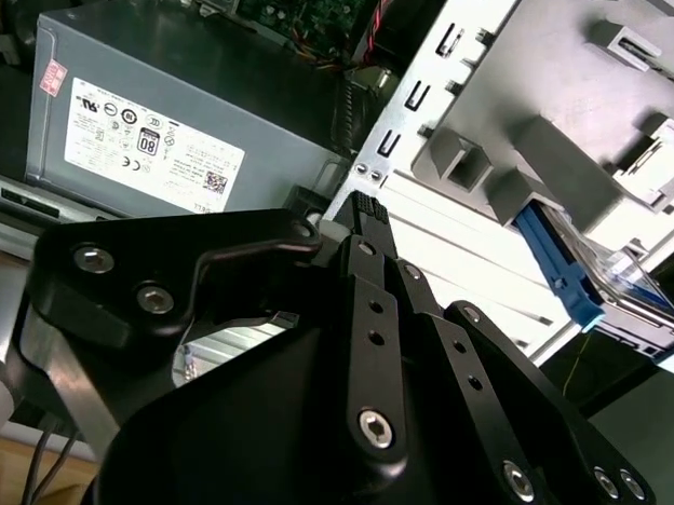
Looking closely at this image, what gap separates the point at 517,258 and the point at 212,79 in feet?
1.108

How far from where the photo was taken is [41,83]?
0.591 ft

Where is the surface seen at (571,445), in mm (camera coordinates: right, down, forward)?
(47, 38, 85)

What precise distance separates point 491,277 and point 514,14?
0.241m

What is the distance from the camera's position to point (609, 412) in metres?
1.747

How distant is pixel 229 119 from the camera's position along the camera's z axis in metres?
0.188

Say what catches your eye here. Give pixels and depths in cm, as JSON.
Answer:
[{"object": "disk", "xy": [631, 286], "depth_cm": 28.2}, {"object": "grey holder", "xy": [520, 190], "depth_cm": 34.3}]

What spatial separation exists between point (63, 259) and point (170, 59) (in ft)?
0.496

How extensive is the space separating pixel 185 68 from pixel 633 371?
2.001 meters

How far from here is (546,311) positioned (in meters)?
0.458

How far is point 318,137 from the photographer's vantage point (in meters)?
0.200

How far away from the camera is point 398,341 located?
0.088 metres

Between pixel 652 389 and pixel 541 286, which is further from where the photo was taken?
pixel 652 389

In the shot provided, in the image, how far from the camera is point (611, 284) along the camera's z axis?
0.266 meters

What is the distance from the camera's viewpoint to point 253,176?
0.665ft

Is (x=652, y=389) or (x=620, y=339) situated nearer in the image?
(x=620, y=339)

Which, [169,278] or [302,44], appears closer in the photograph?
[169,278]

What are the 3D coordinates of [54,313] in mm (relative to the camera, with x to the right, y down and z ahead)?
(-46, 10, 69)
